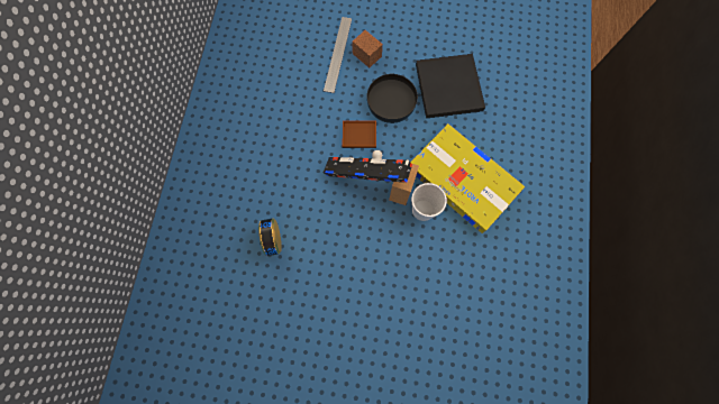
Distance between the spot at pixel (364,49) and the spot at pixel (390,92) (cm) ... 12.8
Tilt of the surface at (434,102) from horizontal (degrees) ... 0
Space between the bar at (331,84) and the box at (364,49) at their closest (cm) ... 2.4
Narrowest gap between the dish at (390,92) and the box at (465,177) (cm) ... 9.2
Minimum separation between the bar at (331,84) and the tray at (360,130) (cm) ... 8.9
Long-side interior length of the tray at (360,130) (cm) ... 8.1
